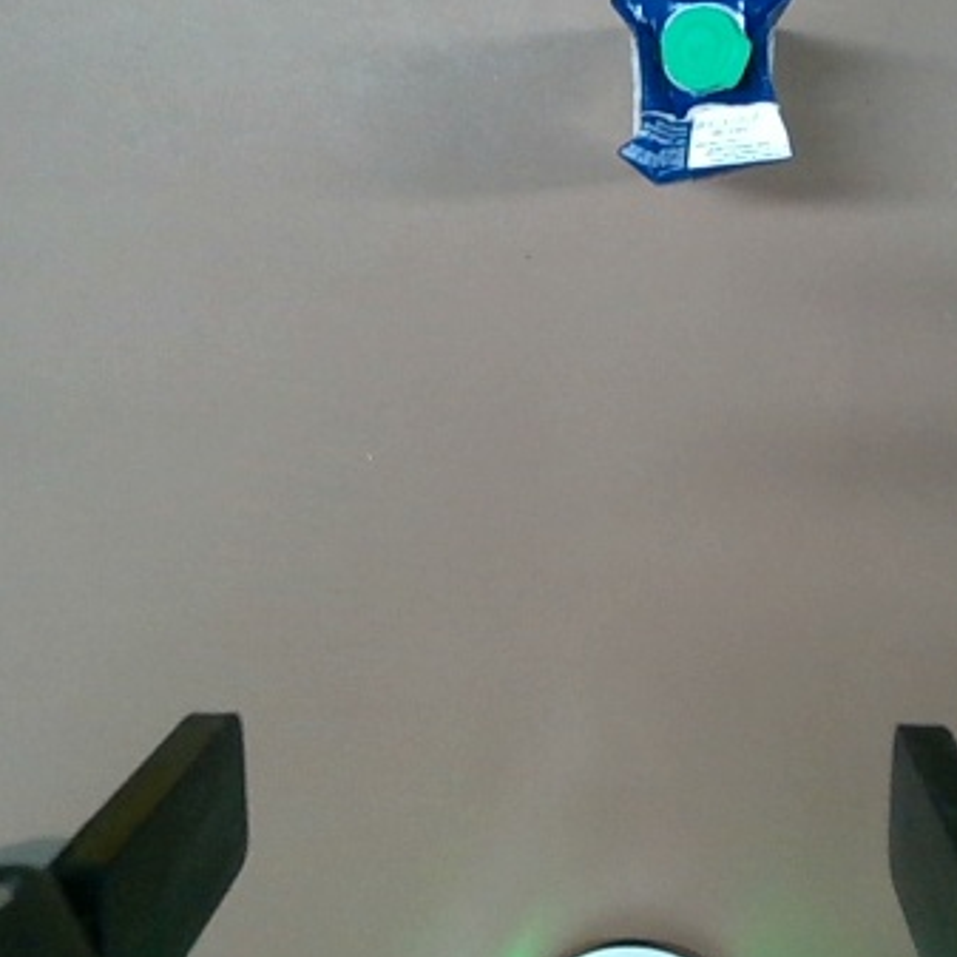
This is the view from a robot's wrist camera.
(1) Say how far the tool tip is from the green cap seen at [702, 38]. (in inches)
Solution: 11.9 inches
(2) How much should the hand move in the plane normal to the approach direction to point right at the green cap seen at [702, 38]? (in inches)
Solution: 1.3 inches to the right, then 6.4 inches up
